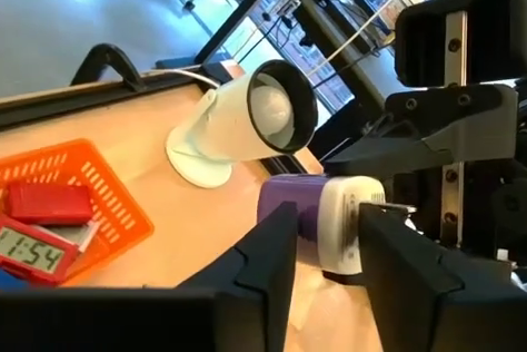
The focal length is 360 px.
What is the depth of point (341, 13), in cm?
101.6
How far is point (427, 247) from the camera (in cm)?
7.5
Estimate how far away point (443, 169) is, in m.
0.172
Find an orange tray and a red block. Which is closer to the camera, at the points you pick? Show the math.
Orange tray: pixel (68, 163), depth ≈ 33.9 cm
Red block: pixel (42, 203), depth ≈ 30.1 cm
Compare the depths: 30.1 < 33.9
Answer: red block
